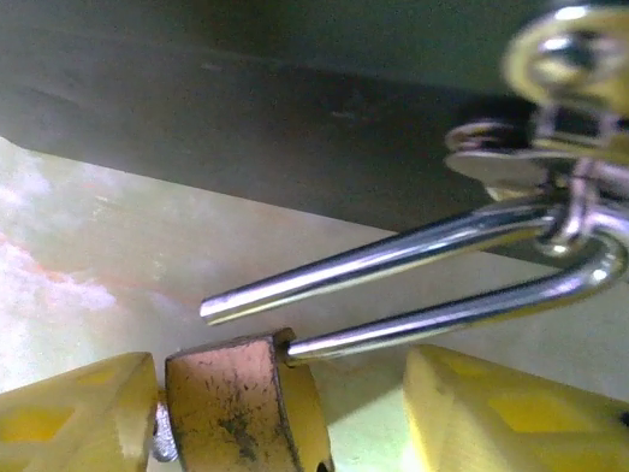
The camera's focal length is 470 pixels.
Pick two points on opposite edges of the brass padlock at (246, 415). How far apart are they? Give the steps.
True size ≈ 2.9 cm
Edge pixels: (171, 432), (319, 400)
Size in the image = √((319 - 171)² + (432 - 400)²) = 151 px
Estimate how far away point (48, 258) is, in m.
0.115
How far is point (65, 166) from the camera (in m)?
0.121
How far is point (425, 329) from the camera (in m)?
0.071
